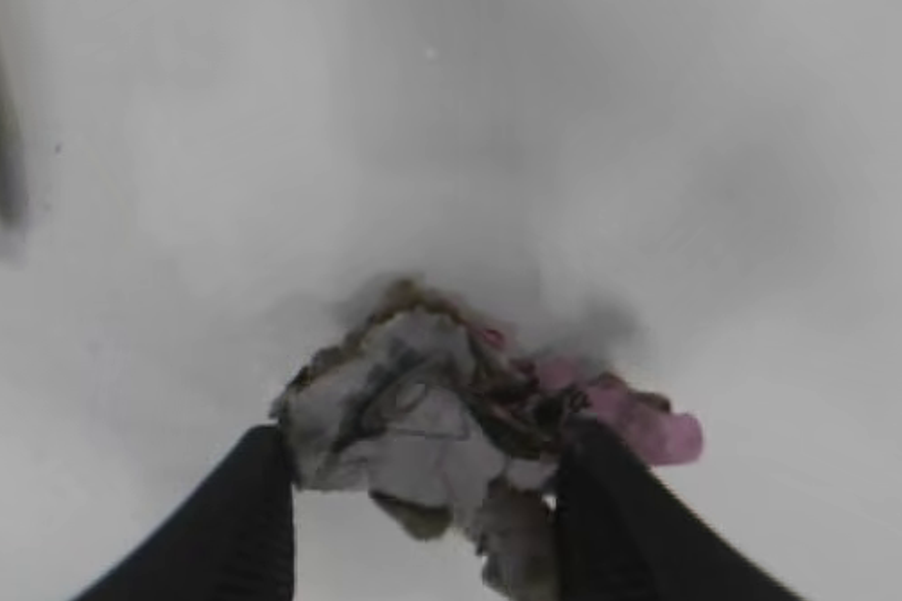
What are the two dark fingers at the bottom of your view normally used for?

Gripping and holding objects

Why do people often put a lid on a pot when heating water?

A lid traps heat and steam, so the water boils faster and uses less energy.

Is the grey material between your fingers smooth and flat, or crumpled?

Crumpled

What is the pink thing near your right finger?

It is a small, irregular pink piece attached to or lying against a ragged clump, but I can't tell exactly what it is.

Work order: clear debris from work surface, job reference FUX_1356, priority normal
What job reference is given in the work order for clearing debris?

FUX_1356

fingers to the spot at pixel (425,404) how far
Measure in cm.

1.2 cm.

